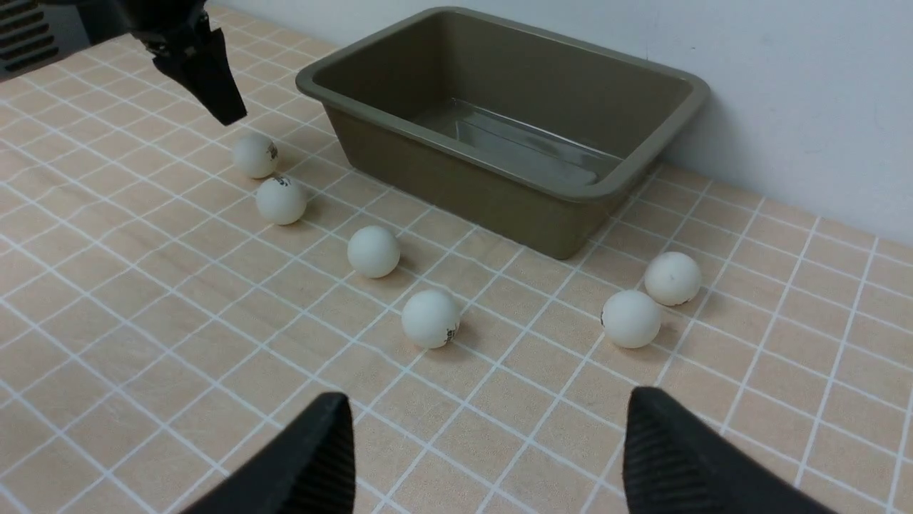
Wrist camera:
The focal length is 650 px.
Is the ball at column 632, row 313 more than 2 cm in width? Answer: Yes.
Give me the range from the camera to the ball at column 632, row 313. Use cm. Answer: 43 cm.
